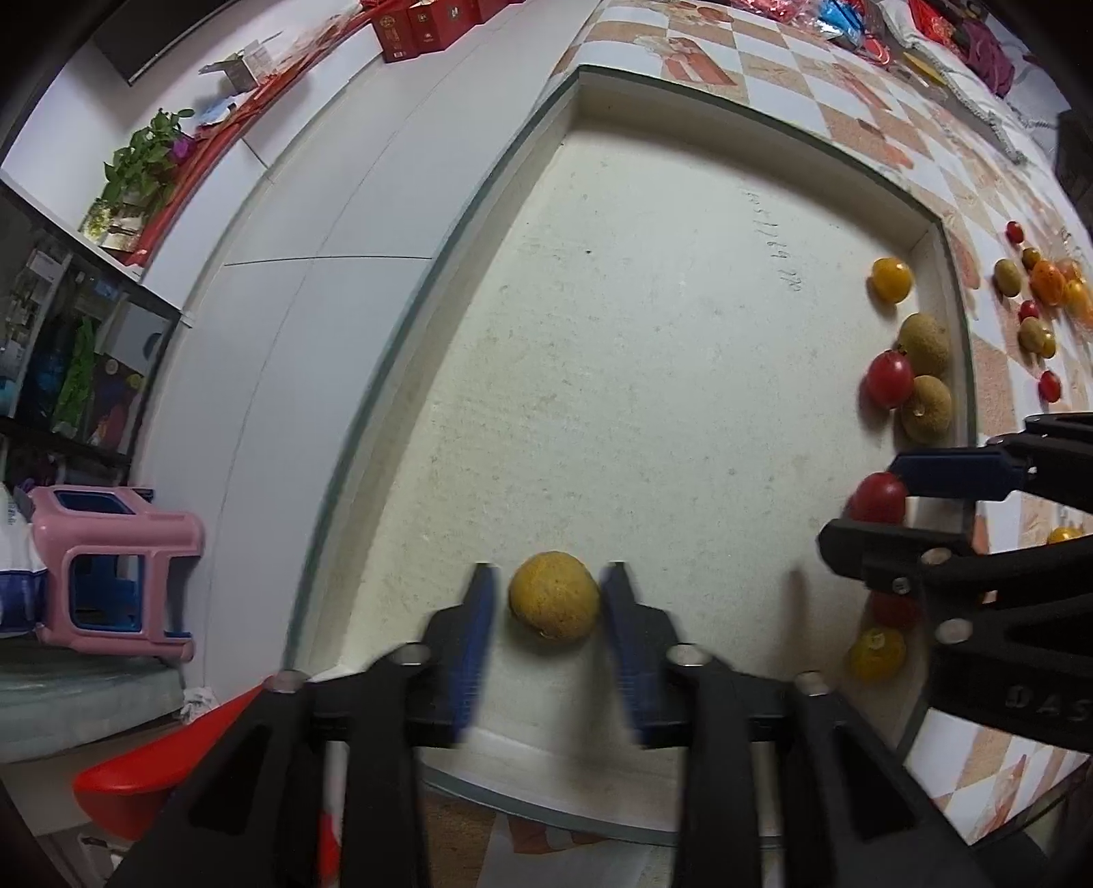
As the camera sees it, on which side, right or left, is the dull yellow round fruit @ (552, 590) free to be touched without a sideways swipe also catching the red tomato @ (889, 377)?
left

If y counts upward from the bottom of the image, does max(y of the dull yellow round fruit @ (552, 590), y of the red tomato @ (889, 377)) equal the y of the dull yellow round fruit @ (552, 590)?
no

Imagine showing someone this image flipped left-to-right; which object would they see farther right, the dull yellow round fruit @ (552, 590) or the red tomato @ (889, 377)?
the dull yellow round fruit

